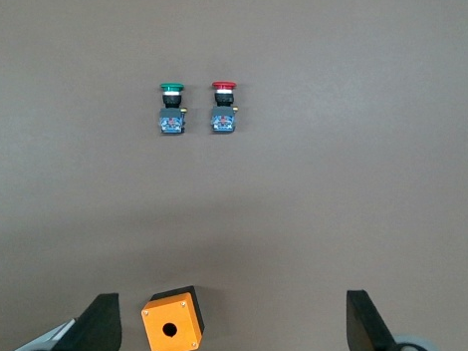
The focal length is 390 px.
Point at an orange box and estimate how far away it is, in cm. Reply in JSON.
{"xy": [171, 316], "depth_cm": 58.3}
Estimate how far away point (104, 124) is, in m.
0.631
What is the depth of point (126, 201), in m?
0.637
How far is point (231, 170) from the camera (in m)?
0.632
